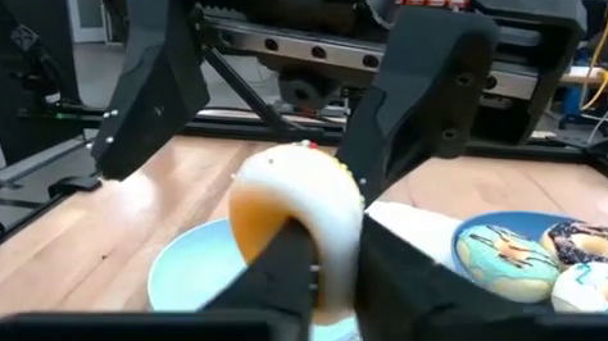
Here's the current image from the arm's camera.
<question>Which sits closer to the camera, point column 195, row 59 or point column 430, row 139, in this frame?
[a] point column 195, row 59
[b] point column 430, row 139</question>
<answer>b</answer>
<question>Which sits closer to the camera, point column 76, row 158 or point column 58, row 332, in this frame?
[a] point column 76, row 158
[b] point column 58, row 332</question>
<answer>b</answer>
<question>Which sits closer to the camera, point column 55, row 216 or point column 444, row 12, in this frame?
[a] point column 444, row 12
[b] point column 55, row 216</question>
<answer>a</answer>
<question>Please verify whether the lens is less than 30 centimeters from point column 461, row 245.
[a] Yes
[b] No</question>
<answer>b</answer>
